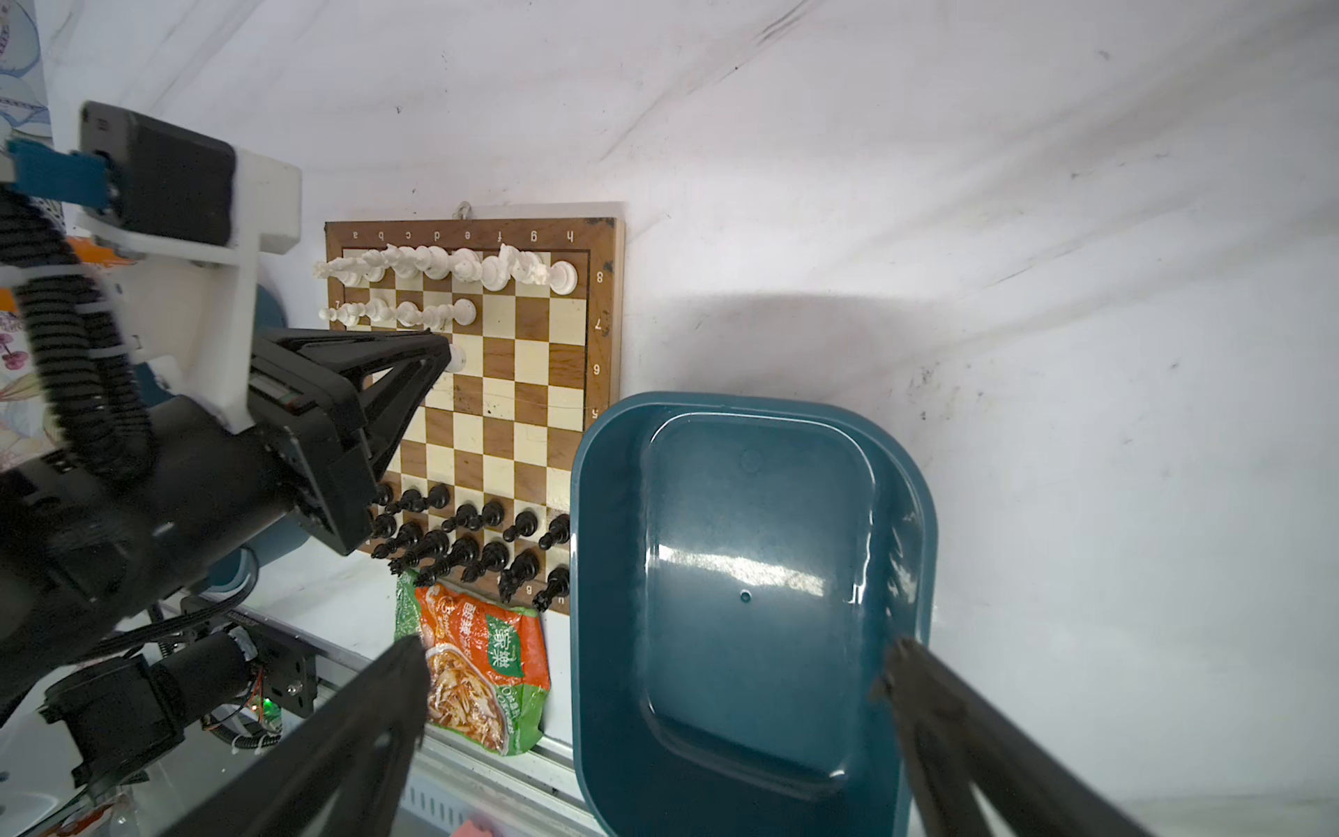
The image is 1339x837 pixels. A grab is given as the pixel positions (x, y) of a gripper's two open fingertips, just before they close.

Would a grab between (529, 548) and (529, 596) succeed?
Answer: Yes

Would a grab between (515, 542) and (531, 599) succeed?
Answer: Yes

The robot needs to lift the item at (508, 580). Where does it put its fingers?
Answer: [[517, 534], [533, 607]]

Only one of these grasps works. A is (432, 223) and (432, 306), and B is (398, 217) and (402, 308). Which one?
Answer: B

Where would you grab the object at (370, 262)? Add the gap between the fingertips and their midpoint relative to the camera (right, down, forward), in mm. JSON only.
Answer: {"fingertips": [[389, 232], [395, 292]], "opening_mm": 39, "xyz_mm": [-181, -86, 324]}

